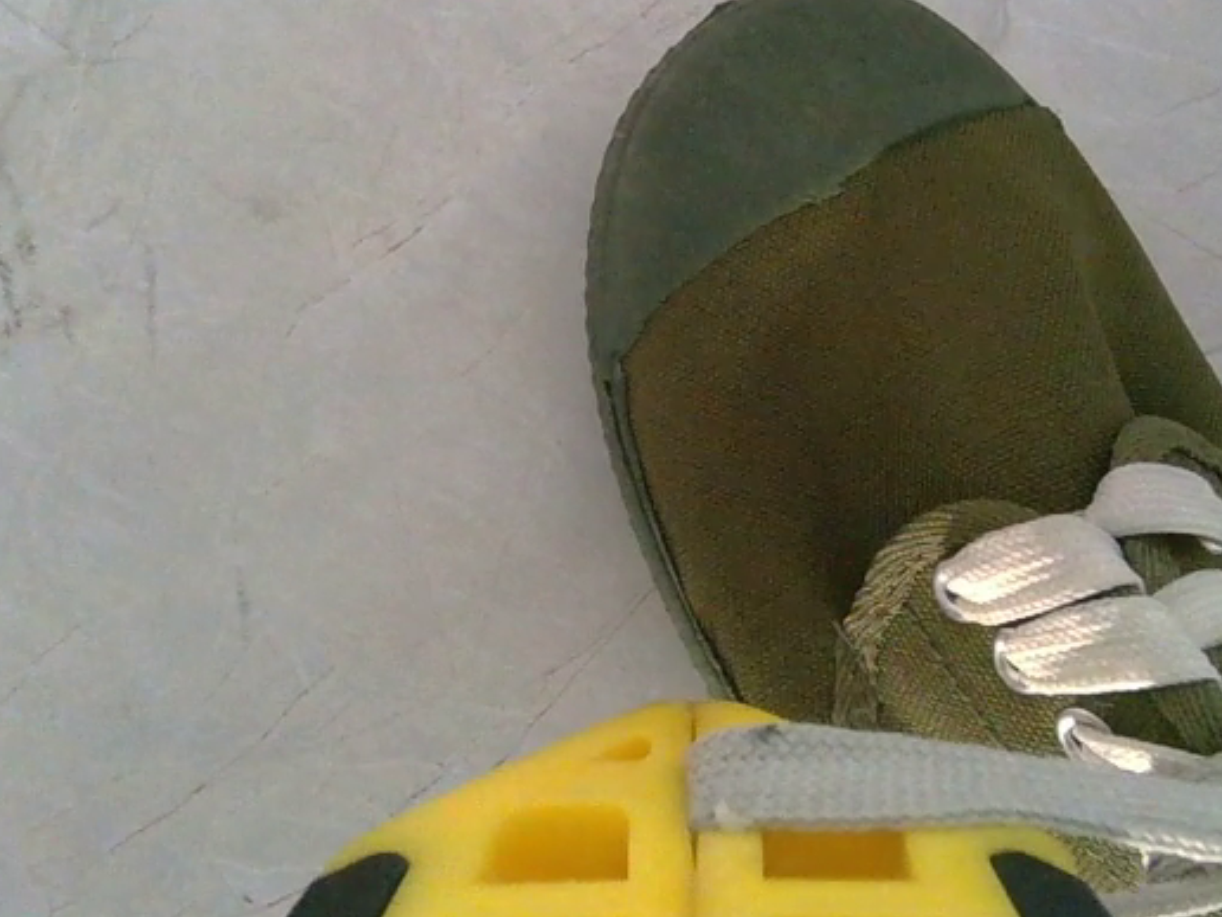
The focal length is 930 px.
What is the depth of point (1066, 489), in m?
0.127
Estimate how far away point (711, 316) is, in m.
0.143
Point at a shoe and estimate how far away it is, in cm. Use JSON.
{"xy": [953, 494], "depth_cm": 13.1}
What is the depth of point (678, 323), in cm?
14.4
